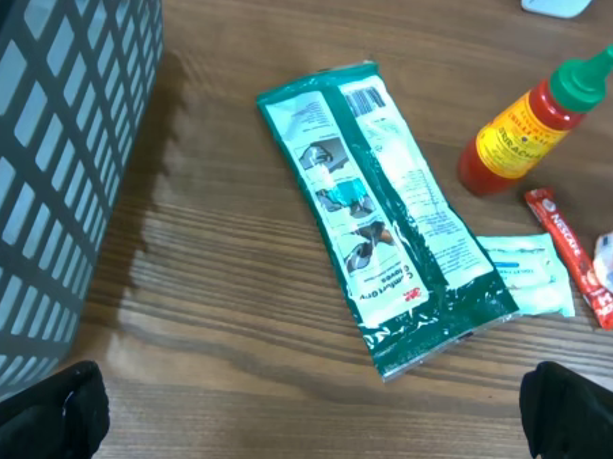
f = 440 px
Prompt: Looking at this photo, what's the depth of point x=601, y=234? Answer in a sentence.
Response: It's 18.0 inches away.

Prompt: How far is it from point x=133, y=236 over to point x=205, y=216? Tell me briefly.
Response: Just about 2.5 inches.

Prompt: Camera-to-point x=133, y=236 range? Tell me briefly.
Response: 15.2 inches from the camera.

